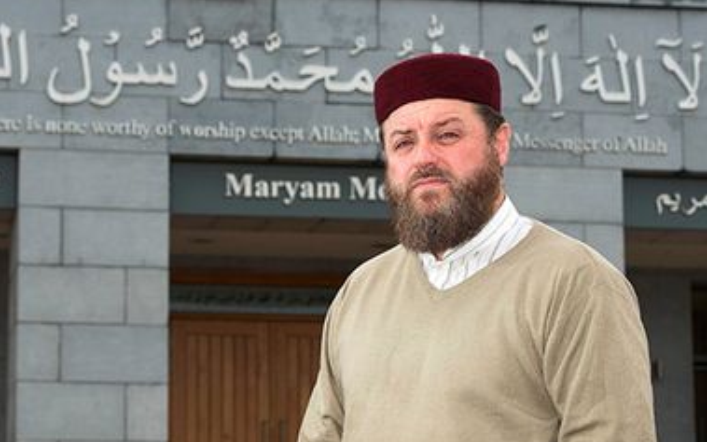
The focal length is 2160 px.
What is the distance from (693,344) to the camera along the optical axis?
701 inches

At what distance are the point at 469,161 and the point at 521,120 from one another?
11286 mm

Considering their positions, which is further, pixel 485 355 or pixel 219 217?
pixel 219 217

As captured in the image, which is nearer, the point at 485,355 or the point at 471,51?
the point at 485,355

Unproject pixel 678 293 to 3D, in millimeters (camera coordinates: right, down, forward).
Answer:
(2603, 585, 17403)

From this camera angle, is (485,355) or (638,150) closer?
(485,355)

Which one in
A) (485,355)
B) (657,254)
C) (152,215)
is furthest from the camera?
(657,254)

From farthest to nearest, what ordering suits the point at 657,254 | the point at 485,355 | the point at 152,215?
the point at 657,254 > the point at 152,215 > the point at 485,355

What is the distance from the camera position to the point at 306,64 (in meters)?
14.5

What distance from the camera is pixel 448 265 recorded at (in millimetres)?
3487

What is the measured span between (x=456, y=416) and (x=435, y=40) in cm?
1156

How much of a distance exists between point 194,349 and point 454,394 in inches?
505

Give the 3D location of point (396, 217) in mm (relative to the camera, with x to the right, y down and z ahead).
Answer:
(70, -6, 3531)

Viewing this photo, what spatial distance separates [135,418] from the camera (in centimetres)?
1386

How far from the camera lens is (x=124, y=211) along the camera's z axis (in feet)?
46.3

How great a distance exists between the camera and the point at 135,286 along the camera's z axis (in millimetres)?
14040

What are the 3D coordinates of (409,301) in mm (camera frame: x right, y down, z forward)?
(90, 130, 3487)

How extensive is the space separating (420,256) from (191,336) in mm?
12603

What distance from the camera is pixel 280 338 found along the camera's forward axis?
53.2 feet

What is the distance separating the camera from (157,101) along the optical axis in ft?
46.9

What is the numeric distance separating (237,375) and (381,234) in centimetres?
166

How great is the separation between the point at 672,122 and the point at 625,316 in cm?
1196

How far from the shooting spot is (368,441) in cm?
338
